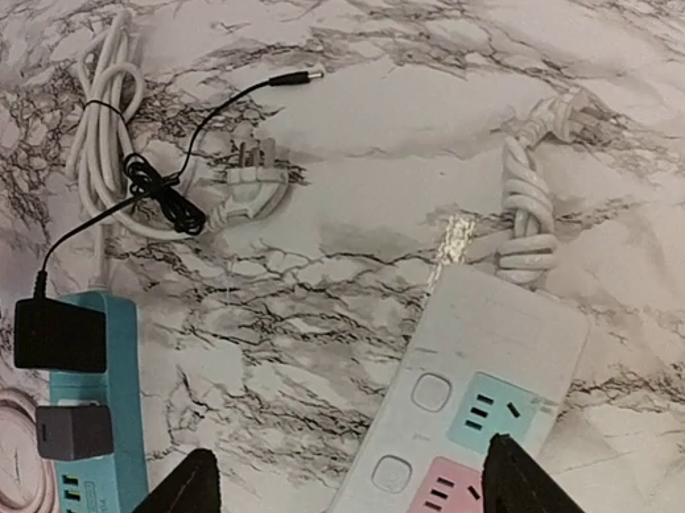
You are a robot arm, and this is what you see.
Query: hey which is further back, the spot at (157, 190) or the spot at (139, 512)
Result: the spot at (157, 190)
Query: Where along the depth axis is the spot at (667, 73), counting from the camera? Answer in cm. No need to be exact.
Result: 24 cm
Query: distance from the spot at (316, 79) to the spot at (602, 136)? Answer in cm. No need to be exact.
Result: 19 cm
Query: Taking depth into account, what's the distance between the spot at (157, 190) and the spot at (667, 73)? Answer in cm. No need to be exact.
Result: 35 cm
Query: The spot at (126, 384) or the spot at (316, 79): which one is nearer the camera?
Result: the spot at (126, 384)
